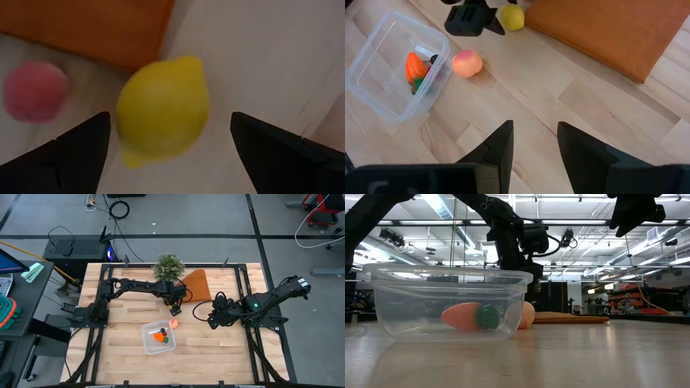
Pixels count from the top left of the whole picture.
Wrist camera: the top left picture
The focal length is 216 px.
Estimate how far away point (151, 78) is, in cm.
8.8
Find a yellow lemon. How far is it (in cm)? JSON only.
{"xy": [163, 110], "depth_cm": 8.5}
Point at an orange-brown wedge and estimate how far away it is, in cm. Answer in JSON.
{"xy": [71, 5], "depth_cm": 10.4}
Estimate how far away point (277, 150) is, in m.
0.073
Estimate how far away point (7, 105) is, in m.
0.098
